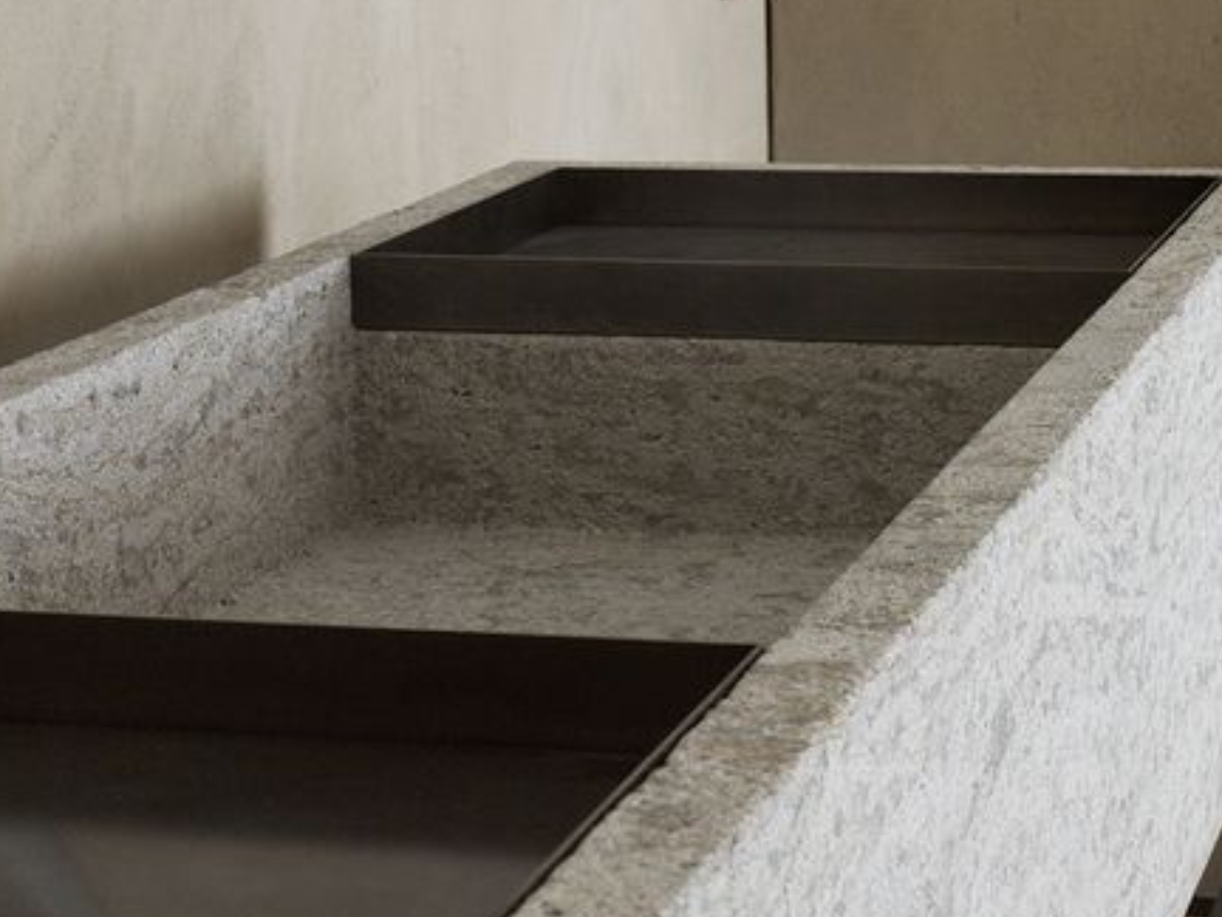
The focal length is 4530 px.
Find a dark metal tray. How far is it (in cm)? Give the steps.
Position in the image: (776, 256)
Edge pixels: (352, 273), (1209, 188)
Apparent span = sqrt((1209 - 352)**2 + (273 - 188)**2) = 861 px
Physical span ~ 47.5 cm
Depth = focal length * physical span / apparent span = 4530 * 47.5 / 861 = 249.9 cm
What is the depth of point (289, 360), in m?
2.26
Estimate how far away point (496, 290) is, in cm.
233.2
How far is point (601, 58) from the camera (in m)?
3.48
